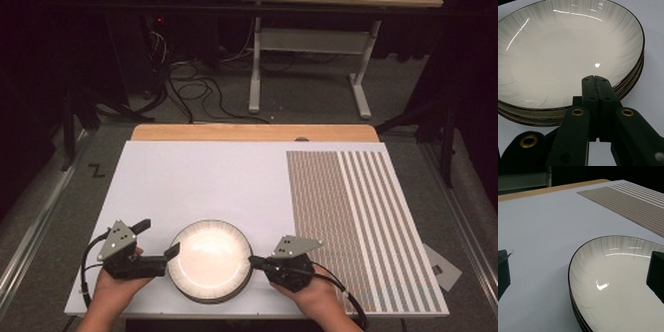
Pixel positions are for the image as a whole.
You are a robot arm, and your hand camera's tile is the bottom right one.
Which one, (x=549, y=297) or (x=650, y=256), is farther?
(x=650, y=256)

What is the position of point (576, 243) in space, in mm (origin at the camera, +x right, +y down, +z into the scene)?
(-9, -10, 289)

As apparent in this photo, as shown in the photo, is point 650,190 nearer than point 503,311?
No

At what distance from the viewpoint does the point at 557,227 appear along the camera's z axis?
0.324 m

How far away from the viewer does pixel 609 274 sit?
0.224 meters

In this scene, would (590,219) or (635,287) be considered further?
(590,219)

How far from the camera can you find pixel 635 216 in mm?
412

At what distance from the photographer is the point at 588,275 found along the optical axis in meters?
0.208

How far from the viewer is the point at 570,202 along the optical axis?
17.12 inches

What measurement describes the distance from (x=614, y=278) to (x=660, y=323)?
0.073 metres

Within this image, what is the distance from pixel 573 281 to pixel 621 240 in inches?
4.26

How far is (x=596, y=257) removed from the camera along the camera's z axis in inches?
8.79

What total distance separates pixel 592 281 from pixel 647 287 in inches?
3.14

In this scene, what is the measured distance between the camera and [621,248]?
0.242 meters

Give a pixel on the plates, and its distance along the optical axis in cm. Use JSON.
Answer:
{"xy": [610, 287], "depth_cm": 21.0}

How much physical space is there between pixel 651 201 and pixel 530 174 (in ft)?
4.948

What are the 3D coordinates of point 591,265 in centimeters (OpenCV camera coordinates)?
(1.5, 2.4, 21.5)

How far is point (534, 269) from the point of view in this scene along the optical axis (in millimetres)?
225
